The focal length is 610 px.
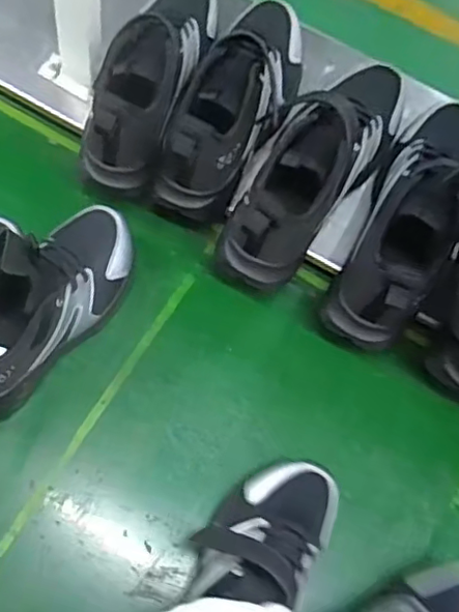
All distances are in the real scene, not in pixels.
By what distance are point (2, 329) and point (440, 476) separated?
17.32 inches

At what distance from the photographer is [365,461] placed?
60.3 cm

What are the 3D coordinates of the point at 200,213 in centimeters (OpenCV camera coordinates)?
(-3.2, -8.4, 63.1)

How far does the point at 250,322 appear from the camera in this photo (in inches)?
24.89

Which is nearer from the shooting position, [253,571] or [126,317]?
[253,571]

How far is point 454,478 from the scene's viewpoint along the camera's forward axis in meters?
0.612

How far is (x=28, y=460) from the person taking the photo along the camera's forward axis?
21.38 inches

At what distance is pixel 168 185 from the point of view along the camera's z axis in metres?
0.624

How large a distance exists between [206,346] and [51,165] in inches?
10.51

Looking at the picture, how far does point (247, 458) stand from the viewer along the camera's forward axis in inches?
22.61

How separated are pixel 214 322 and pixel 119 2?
1.290ft

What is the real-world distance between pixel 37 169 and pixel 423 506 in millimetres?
526

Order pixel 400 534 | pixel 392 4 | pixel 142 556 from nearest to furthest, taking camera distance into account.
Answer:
pixel 142 556 < pixel 400 534 < pixel 392 4

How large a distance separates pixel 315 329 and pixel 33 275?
0.295m

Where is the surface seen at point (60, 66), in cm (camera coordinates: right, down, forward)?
(-18.4, -24.7, 69.6)

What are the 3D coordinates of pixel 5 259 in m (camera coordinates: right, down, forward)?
(-0.171, -0.035, 0.464)

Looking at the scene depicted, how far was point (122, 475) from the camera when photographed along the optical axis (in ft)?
1.822

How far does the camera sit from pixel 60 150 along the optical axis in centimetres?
69.6

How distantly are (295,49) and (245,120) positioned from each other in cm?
12.4

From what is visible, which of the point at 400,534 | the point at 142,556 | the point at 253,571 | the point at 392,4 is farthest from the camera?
the point at 392,4

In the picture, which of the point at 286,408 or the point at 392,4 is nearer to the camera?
the point at 286,408

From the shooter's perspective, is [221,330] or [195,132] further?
[221,330]

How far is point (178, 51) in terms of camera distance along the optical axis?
2.056 ft
